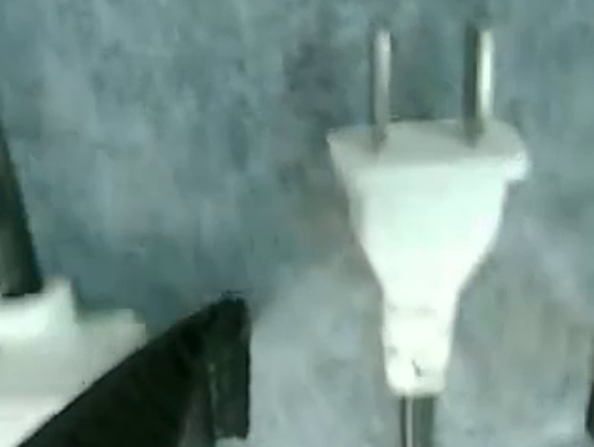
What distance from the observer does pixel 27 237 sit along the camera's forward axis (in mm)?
115

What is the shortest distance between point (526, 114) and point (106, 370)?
0.062 meters

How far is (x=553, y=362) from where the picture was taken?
128mm

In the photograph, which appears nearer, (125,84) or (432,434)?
(125,84)

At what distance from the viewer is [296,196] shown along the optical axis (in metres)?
0.115

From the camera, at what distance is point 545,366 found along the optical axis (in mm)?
129

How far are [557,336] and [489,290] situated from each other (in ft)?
0.044

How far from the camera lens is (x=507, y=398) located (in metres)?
0.131

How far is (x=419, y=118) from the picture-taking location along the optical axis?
0.110 m

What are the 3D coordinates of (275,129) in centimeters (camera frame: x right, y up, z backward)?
(-0.3, 1.2, -11.0)

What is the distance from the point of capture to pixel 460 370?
0.421 ft

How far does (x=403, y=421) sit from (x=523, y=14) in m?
0.064

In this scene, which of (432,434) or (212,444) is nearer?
(212,444)

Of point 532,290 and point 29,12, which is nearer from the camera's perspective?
point 29,12

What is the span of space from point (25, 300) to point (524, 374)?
2.85 inches

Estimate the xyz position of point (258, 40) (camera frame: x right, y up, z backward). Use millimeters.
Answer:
(-5, 23, -105)

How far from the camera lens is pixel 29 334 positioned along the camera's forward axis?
117mm

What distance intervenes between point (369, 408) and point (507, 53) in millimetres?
57

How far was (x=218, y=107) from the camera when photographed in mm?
109

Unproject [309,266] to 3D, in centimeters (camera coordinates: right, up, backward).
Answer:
(0.2, -0.6, -11.9)
